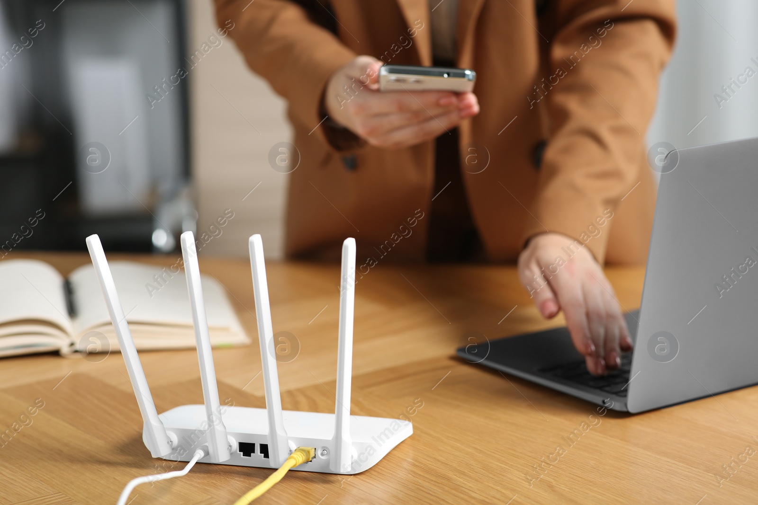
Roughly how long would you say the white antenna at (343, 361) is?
Physically, the white antenna at (343, 361) is about 17.4 cm in length.
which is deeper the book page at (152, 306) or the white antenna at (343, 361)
Of the book page at (152, 306) and the white antenna at (343, 361), the camera is farther from the book page.
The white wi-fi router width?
The white wi-fi router measures 20.0 cm across.
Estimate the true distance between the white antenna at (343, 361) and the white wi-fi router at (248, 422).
The white antenna at (343, 361) and the white wi-fi router at (248, 422) sit about 10.5 cm from each other.
